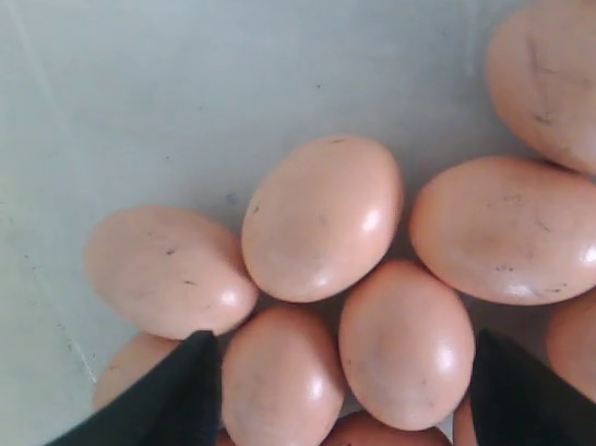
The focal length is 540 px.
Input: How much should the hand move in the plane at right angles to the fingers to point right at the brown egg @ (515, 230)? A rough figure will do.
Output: 44 millimetres to the right and 22 millimetres up in the end effector's frame.
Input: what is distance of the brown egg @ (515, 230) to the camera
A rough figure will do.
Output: Depth: 137 millimetres.
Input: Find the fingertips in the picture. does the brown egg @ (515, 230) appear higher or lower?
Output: In the picture, the brown egg @ (515, 230) appears higher than the fingertips.
